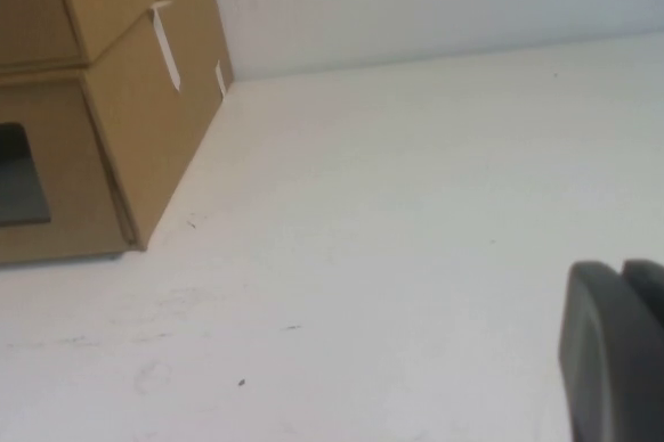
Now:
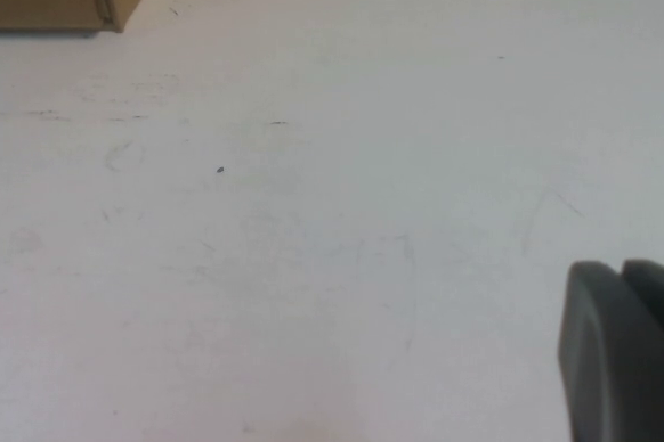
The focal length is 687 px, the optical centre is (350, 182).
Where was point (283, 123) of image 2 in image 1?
[296, 327]
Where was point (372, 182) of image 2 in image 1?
[383, 381]
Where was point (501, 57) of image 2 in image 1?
[492, 239]
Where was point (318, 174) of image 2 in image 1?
[333, 378]
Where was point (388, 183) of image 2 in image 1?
[398, 381]
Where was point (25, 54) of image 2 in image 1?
[58, 281]
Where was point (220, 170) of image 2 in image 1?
[241, 383]
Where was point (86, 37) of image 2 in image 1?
[112, 258]
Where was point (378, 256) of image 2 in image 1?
out of view
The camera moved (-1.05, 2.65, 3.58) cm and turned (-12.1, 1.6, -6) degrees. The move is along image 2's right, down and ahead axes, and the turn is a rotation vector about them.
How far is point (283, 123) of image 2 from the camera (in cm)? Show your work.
Same point in image 1: (296, 327)
Lens distortion: small
With the camera's turn undone = (296, 327) rotated by (12.1, -1.6, 6) degrees = (271, 173)
Disparity in y = 173 - 123 = 50 px
Pixels from centre = 173 - 182 = -9 px
Depth = (focal length * move down - pixels from centre * move ahead) / disparity = (687 * 2.65 - (-9) * 3.58) / 50 = (1820.55 - (-32.22)) / 50 = 1852.77 / 50 = 37.1 cm
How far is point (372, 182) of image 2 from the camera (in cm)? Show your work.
Same point in image 1: (383, 381)
Lens distortion: small
With the camera's turn undone = (383, 381) rotated by (12.1, -1.6, 6) degrees = (350, 232)
Disparity in y = 232 - 182 = 50 px
Pixels from centre = 232 - 182 = 50 px
Depth = (focal length * move down - pixels from centre * move ahead) / disparity = (687 * 2.65 - 50 * 3.58) / 50 = (1820.55 - 179) / 50 = 1641.55 / 50 = 32.8 cm
